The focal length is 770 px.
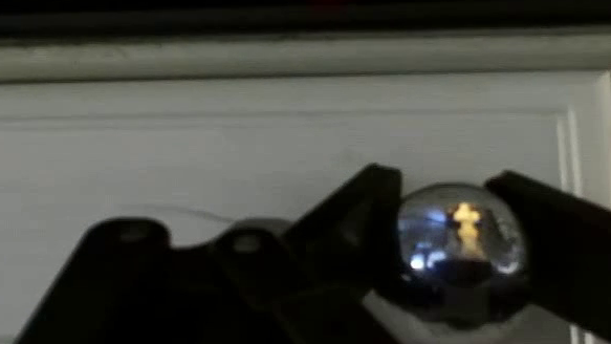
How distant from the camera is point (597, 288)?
0.481ft

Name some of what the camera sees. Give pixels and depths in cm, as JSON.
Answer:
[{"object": "round chrome knob", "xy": [461, 266], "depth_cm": 14.4}, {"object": "white panelled door", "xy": [59, 189], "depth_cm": 17.8}]

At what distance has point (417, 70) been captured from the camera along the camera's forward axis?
0.179 metres

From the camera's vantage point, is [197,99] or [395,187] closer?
[395,187]

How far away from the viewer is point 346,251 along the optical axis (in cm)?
14.1

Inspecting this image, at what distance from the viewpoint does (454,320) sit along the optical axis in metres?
0.146

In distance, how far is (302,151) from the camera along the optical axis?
174 mm

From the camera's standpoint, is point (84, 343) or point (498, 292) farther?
point (498, 292)

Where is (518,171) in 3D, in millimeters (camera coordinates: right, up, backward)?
(46, 0, -168)

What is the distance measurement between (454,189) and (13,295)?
0.331ft

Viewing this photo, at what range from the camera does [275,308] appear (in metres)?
0.101

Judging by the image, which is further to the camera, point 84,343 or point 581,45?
point 581,45

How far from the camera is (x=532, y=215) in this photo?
0.491 ft

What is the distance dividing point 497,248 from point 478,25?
50 mm

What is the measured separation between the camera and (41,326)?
10.3 centimetres

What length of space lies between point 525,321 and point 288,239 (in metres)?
0.060

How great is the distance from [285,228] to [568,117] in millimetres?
72

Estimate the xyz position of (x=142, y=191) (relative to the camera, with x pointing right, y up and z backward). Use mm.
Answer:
(-37, -4, -176)
